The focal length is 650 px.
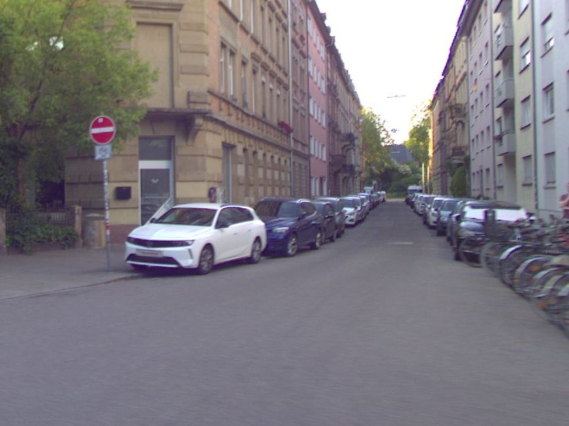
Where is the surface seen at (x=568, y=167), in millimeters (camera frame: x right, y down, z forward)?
(10324, -1710, 26568)

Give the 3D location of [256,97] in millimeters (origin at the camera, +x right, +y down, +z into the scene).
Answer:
(-1331, -5081, 29562)

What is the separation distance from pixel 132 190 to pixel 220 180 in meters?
3.76

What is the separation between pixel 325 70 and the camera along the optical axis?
6027cm

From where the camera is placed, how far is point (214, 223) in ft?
46.4

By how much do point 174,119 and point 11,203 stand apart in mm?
5940

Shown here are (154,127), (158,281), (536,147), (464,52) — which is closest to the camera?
(158,281)

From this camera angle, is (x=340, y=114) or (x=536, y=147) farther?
(x=340, y=114)

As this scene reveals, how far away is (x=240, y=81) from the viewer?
2630cm

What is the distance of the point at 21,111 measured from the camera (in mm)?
13382

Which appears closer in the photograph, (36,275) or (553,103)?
(36,275)

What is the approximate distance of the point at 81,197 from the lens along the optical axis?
20.4 m

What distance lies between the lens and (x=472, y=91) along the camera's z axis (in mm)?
55237

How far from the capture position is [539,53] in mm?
30696

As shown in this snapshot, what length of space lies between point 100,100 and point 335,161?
165 feet

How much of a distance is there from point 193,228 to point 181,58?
889cm

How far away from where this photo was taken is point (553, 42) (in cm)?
2853

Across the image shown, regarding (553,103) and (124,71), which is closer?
(124,71)

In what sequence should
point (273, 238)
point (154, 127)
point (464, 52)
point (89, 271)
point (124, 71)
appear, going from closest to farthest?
point (89, 271) < point (124, 71) < point (273, 238) < point (154, 127) < point (464, 52)

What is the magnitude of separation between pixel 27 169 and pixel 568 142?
19.6 metres

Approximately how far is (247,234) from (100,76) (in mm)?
7022

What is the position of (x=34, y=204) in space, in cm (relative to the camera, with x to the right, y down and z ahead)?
(-797, -22, 1991)

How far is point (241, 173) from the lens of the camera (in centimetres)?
2633
